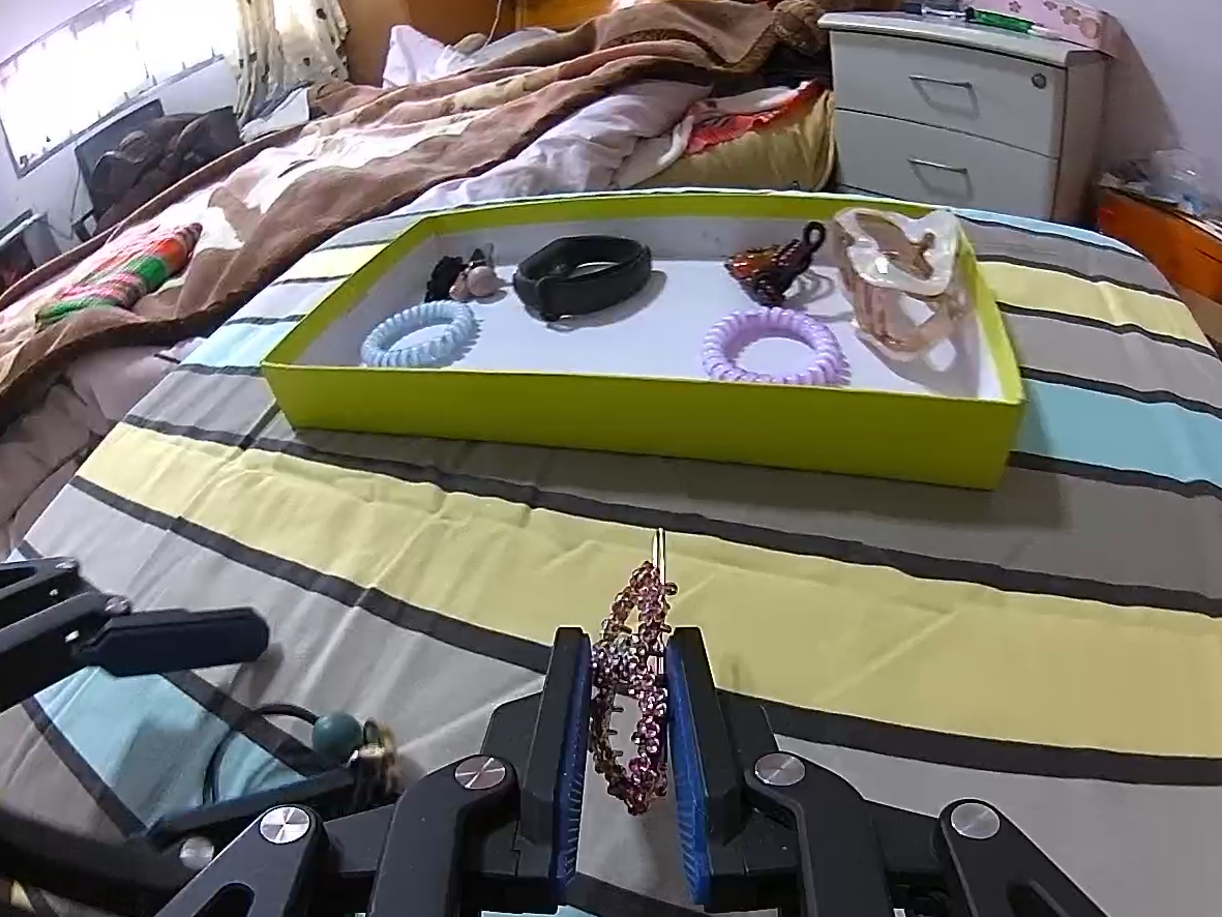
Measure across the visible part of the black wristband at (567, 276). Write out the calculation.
Physical size ~ 6.2 cm
Endpoints: (514, 287), (651, 260)
Size in the image = sqrt((651 - 514)**2 + (287 - 260)**2) = 140 px
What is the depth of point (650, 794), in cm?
10.8
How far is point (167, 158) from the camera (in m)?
1.659
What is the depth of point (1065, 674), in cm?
12.6
